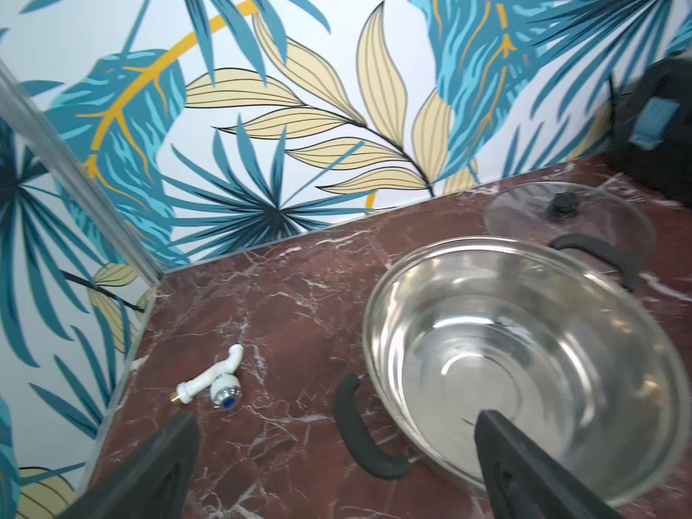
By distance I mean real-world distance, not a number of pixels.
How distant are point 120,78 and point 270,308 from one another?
16.37 inches

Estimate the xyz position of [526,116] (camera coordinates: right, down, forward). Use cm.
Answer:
(37.4, -27.9, 62.0)

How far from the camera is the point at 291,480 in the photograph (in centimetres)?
32.7

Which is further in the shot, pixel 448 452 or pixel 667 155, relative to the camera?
pixel 667 155

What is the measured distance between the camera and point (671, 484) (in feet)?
0.927

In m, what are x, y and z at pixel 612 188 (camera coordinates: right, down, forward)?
(0.515, -0.129, 0.582)

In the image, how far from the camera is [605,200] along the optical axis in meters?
0.558

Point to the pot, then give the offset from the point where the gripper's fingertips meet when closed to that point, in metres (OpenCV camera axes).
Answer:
[523,359], offset (0.229, 0.069, 0.283)

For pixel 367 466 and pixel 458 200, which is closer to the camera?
pixel 367 466

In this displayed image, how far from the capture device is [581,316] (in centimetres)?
33.0

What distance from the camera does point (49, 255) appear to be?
0.436 m

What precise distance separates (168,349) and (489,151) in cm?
73.5

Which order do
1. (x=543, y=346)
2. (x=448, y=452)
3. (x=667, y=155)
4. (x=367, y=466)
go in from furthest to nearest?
(x=667, y=155) > (x=543, y=346) > (x=448, y=452) > (x=367, y=466)

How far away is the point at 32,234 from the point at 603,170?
1.035m

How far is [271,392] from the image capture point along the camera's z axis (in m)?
0.402

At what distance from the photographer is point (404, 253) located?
54.9 cm

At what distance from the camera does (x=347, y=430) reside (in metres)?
0.236

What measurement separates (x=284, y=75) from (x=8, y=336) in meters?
0.523
